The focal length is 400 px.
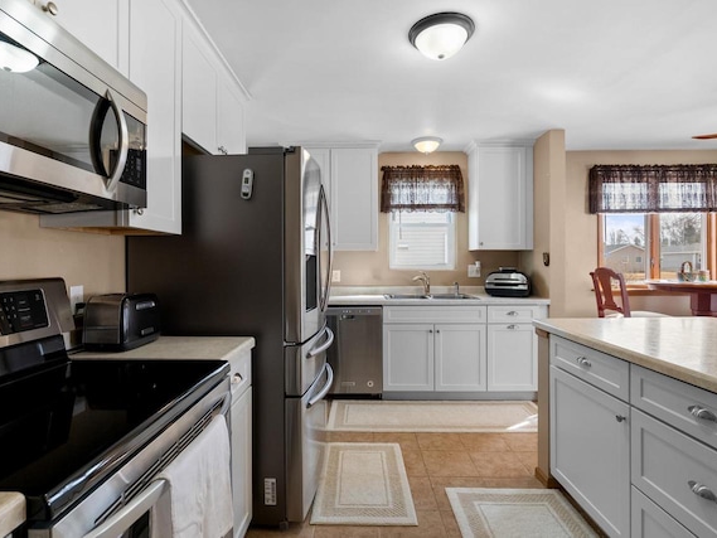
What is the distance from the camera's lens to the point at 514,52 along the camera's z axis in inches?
86.5

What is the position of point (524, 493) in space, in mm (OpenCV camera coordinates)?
(863, 1166, 2082)

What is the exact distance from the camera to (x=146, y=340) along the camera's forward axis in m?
1.56

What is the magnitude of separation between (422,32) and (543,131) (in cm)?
211

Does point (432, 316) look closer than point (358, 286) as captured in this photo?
Yes

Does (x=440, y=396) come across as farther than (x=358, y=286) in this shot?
No

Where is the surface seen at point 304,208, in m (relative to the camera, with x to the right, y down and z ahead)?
(-0.24, -0.27, 1.76)

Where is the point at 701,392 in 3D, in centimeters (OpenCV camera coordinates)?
(96, 34, 113)

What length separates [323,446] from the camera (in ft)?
7.12

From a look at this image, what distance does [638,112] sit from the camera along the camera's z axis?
3174 mm

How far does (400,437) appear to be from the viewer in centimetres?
275

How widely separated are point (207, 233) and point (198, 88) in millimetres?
739

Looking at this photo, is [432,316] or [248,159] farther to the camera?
[432,316]

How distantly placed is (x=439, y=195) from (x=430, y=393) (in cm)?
195

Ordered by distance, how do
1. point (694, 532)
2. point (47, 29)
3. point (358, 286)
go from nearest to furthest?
1. point (47, 29)
2. point (694, 532)
3. point (358, 286)

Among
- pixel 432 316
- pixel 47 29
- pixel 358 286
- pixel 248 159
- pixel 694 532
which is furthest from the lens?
pixel 358 286

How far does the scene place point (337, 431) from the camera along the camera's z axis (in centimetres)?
284

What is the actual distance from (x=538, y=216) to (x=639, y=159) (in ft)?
5.20

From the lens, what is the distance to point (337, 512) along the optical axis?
1.92 m

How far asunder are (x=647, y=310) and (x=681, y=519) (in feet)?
12.4

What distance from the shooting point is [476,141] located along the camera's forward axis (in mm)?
3781

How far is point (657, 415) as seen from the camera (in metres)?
1.30

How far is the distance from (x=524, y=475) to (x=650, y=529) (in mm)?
974
